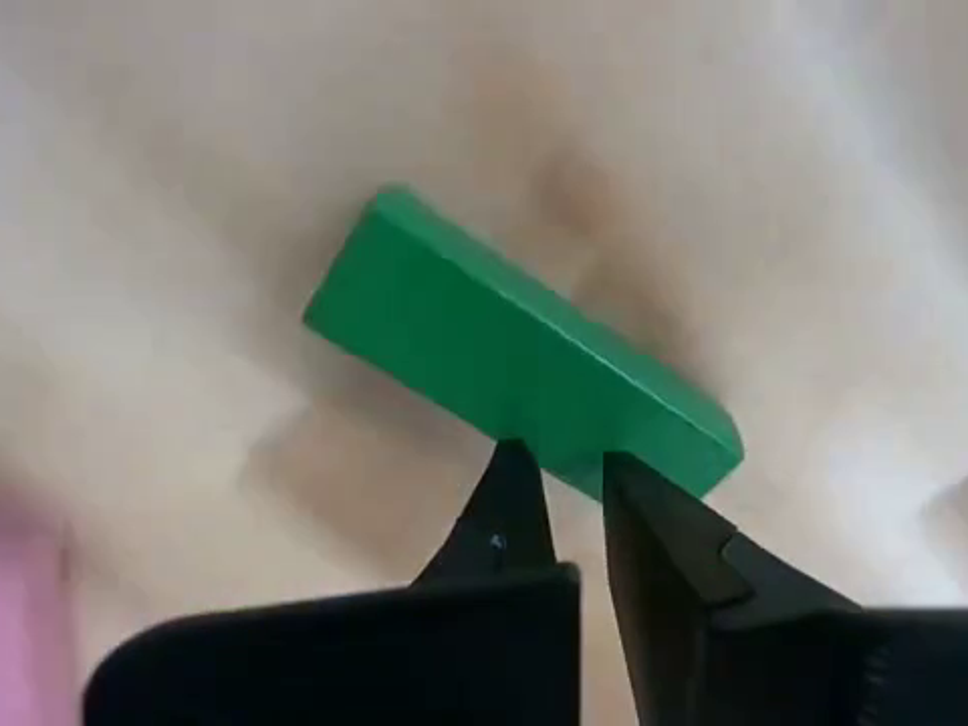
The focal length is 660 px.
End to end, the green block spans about 3 in.
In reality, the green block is 1 in wide.
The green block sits 4 in from the camera.
